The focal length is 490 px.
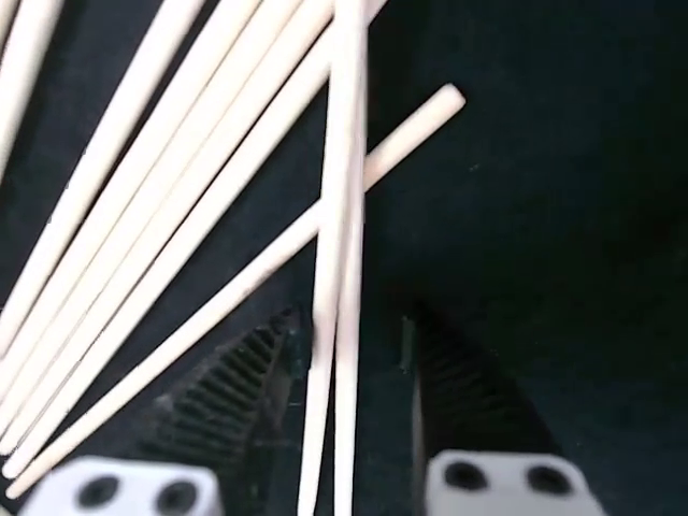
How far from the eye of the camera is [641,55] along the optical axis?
9.5cm

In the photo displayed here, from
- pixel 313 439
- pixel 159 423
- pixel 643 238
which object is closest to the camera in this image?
pixel 159 423

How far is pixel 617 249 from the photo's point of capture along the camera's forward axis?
115 mm

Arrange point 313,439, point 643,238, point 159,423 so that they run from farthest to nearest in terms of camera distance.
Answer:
point 313,439
point 643,238
point 159,423

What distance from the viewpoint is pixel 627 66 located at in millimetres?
96

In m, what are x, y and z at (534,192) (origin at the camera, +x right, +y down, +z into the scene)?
(0.044, -0.013, 0.109)

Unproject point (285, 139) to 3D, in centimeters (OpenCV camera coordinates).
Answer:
(-1.1, -2.4, 10.7)

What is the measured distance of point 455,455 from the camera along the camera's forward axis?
8.0 cm

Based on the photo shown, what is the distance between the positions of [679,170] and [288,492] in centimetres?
14.6

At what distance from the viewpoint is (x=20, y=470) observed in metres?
0.16

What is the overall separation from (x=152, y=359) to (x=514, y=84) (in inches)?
4.53

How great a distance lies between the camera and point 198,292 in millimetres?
126

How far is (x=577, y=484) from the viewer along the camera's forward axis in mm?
75

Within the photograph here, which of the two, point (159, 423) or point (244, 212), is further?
point (244, 212)

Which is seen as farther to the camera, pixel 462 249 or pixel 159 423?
pixel 462 249

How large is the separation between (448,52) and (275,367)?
7.4cm

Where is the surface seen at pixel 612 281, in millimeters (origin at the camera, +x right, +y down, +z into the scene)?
(67, 7, 119)

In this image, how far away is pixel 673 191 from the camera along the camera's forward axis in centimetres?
10.8

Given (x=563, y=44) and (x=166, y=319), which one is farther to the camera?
(x=166, y=319)

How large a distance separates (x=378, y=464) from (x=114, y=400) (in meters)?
0.08

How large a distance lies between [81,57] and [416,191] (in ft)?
0.25

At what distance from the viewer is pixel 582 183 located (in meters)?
0.11
